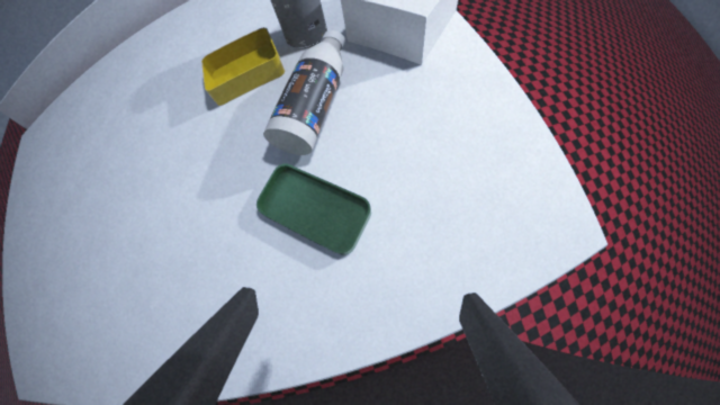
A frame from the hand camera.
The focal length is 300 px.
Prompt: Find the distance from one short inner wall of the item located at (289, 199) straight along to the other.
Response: 11.4 centimeters

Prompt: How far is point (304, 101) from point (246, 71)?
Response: 12.2 centimeters

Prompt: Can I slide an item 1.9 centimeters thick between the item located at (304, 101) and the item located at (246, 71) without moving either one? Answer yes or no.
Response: yes

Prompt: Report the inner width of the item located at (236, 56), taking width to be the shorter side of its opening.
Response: 8.1 centimeters

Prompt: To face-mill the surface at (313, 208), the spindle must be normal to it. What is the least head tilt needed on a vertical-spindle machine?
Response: 0°

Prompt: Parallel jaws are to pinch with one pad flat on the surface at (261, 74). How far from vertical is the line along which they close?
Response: 90°

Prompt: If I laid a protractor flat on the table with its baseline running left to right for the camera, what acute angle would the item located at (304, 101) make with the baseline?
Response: 75°

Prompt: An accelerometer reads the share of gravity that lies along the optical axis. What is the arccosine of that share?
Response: 19°

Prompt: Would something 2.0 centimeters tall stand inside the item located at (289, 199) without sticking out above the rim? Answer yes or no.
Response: no

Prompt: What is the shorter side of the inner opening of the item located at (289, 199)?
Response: 5.8 centimeters

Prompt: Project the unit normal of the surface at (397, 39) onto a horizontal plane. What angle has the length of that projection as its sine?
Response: 90°

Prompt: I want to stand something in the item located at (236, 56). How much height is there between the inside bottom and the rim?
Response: 3.5 centimeters

